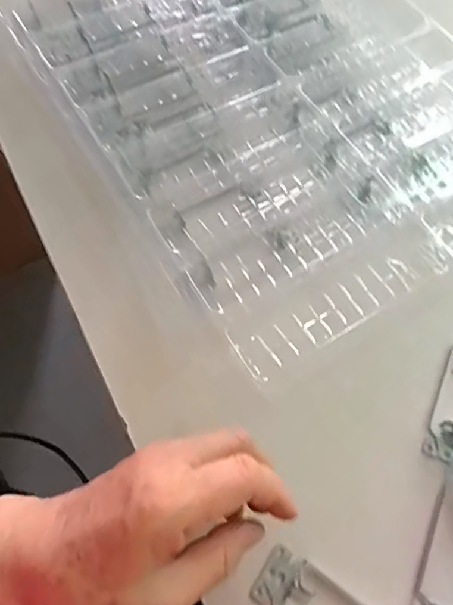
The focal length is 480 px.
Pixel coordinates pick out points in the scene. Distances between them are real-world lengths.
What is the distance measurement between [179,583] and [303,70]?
404 mm

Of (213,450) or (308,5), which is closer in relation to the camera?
(213,450)

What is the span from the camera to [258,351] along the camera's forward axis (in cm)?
32.6

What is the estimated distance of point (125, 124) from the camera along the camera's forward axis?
0.412 meters

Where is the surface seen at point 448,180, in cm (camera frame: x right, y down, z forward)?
(18.7, -10.2, 38.1)

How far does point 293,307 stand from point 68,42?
0.323 metres

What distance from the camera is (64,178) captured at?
508 millimetres

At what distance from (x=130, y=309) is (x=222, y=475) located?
19.3 cm

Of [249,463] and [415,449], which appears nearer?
[249,463]

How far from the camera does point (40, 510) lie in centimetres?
26.1

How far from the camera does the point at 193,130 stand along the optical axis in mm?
394

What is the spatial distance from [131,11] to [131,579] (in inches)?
18.50

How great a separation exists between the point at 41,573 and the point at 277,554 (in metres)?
0.142

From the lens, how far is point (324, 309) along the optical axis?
0.337 meters

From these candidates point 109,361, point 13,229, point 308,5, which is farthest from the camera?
point 13,229

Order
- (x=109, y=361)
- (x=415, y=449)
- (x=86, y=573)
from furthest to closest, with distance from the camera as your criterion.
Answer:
(x=109, y=361) → (x=415, y=449) → (x=86, y=573)

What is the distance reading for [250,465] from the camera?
0.835 feet

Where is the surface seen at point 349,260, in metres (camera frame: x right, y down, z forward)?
(0.094, -0.032, 0.352)

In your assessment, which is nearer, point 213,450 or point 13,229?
point 213,450

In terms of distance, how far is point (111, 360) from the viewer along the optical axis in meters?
0.380

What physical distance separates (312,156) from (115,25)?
0.238m

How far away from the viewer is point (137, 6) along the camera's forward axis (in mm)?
455

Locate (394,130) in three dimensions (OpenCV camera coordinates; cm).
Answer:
(15.0, -15.3, 40.4)
